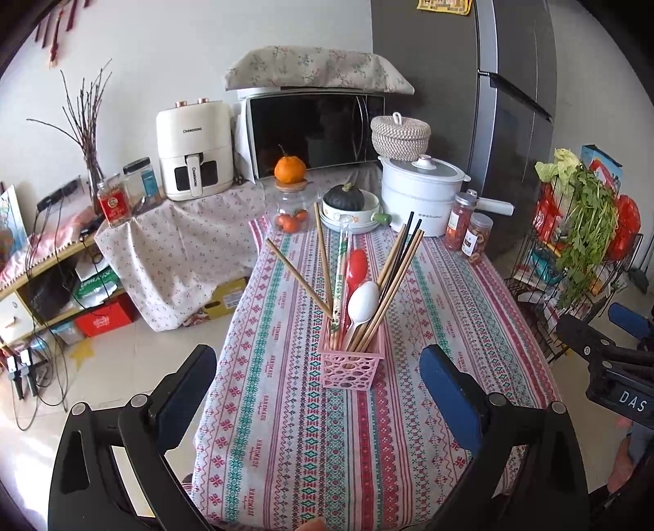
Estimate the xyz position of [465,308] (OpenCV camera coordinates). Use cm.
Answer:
(29.7, 6.6, 44.7)

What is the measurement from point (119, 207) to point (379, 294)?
0.741 m

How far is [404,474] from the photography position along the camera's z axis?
226 mm

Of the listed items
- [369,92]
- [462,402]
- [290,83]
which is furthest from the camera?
[369,92]

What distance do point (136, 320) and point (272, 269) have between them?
738 mm

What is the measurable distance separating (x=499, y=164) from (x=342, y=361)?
0.850 m

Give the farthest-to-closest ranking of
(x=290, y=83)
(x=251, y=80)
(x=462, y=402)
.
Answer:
(x=290, y=83)
(x=251, y=80)
(x=462, y=402)

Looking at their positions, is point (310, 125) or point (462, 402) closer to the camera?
point (462, 402)

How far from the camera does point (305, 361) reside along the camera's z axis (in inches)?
14.91

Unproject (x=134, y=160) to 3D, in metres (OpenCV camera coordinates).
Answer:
(-0.687, -0.428, 0.670)

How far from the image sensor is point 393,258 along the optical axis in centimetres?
30.2

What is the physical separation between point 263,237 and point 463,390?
759 millimetres

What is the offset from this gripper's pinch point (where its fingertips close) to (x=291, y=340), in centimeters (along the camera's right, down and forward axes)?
(-4.8, 7.4, 28.2)

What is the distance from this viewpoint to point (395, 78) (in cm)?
60.0

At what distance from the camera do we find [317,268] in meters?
0.552

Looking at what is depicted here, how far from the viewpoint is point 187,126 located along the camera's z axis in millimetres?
534

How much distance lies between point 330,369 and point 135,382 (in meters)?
0.756

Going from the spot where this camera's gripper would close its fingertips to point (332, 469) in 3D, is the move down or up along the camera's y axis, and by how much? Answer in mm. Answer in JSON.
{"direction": "down", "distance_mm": 206}

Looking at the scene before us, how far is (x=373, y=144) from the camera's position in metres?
0.631

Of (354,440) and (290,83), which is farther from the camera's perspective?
(290,83)

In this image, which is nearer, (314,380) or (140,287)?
(314,380)

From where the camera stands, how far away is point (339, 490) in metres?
0.217

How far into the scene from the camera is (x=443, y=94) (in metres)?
0.631

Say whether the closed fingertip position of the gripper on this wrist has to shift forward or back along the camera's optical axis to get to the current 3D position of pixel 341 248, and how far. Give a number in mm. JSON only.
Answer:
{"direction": "forward", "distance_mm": 170}

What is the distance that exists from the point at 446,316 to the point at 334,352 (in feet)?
0.903

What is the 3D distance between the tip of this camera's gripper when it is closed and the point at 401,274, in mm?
184

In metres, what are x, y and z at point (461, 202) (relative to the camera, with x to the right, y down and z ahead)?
(0.342, -0.176, 0.518)
